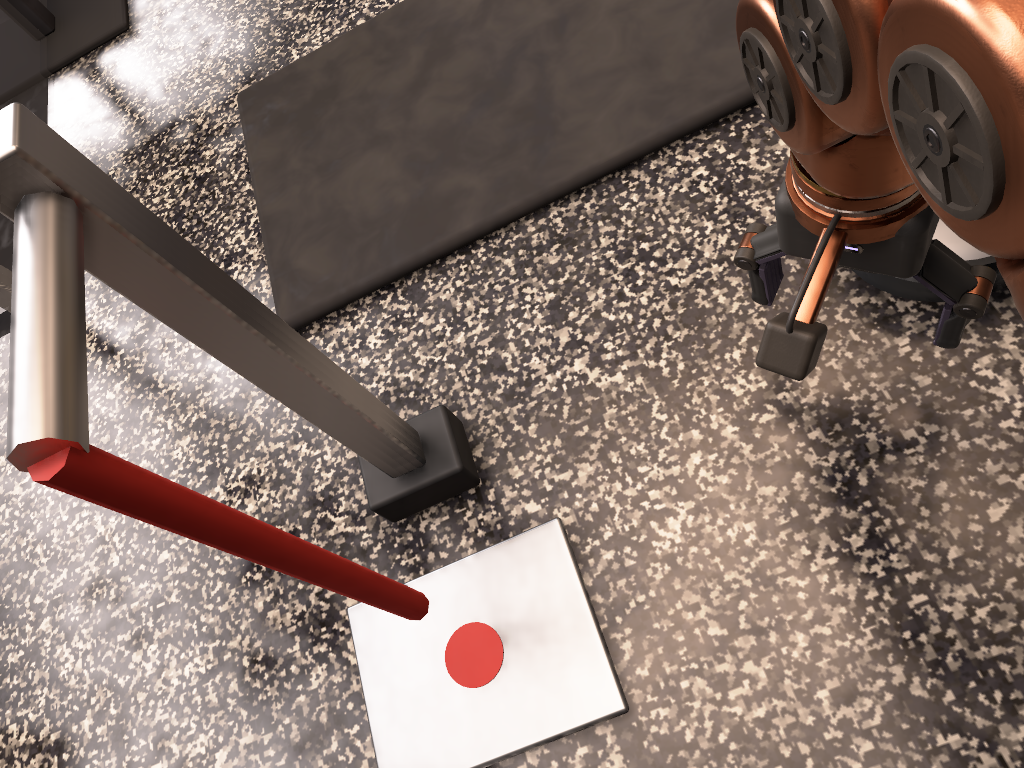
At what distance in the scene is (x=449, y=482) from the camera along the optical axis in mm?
605

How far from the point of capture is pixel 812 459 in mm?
550

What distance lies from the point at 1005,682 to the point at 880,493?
0.126 meters

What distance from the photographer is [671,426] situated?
1.950 ft

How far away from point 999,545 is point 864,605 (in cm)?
8.7

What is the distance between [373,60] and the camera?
2.823ft

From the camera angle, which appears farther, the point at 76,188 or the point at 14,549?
the point at 14,549

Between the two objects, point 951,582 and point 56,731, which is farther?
point 56,731

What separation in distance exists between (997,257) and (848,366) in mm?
368

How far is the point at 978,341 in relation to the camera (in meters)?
0.545

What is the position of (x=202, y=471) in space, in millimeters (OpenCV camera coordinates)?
(-279, 79, 729)

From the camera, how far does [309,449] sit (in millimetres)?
698

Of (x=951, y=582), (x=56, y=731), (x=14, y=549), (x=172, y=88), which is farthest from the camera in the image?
(x=172, y=88)

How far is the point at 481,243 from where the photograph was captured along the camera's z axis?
2.390 feet

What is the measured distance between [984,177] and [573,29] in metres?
0.658

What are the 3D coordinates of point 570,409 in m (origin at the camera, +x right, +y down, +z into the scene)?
(0.045, 0.020, 0.629)

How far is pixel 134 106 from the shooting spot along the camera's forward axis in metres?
1.013

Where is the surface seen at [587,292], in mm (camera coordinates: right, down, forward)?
(62, -76, 668)

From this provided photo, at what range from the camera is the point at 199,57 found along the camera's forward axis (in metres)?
1.009

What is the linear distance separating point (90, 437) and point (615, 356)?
52.6 cm

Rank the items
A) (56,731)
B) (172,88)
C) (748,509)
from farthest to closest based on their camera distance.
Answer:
(172,88) → (56,731) → (748,509)

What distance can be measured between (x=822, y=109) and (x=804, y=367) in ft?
0.427

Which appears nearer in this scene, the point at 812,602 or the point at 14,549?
the point at 812,602
